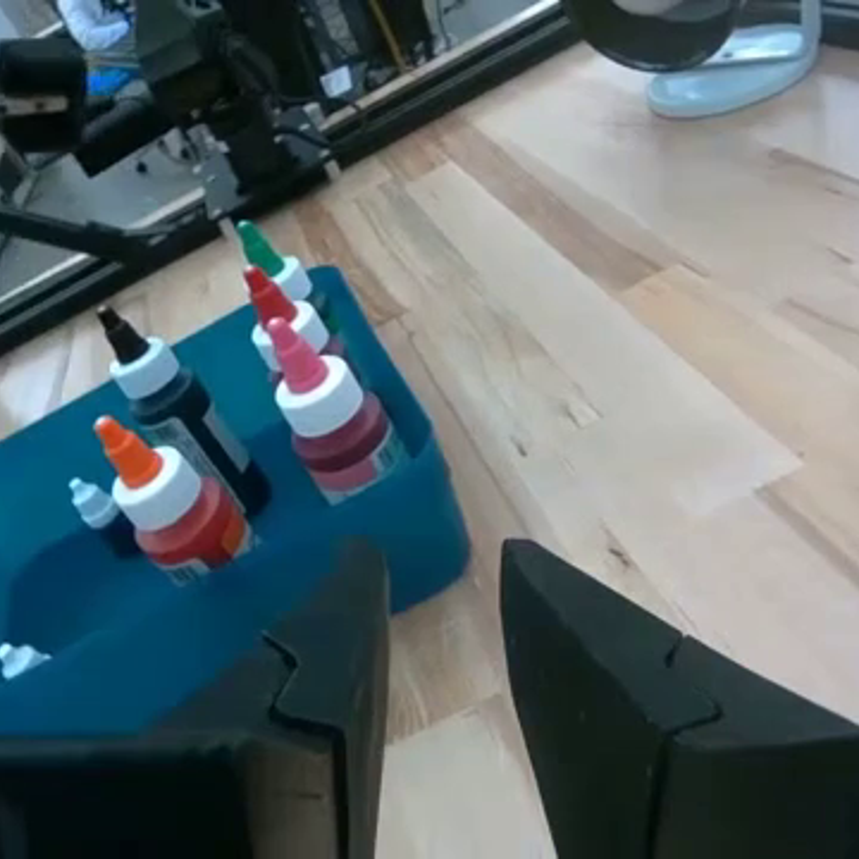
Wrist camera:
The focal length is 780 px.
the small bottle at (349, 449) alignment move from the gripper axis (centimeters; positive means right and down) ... -1.8, +3.9
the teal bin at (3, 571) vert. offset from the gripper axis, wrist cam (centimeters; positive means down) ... +15.8
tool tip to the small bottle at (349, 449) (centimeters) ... 14.9
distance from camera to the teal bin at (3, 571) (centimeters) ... 41.5
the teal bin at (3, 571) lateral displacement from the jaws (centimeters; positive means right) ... -20.8
